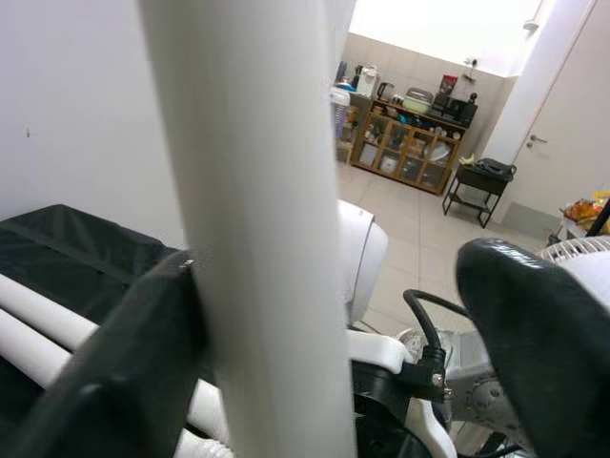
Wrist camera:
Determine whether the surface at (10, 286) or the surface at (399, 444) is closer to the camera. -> surface at (399, 444)
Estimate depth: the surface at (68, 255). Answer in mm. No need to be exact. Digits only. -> 563
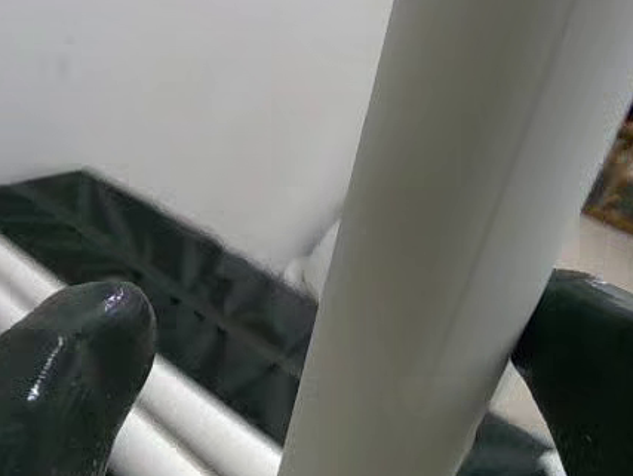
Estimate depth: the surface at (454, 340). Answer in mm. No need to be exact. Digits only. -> 80
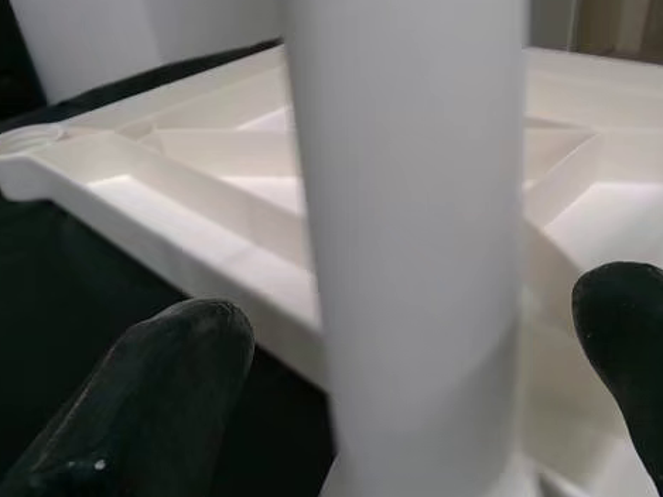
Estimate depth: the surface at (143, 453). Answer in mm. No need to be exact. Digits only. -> 64
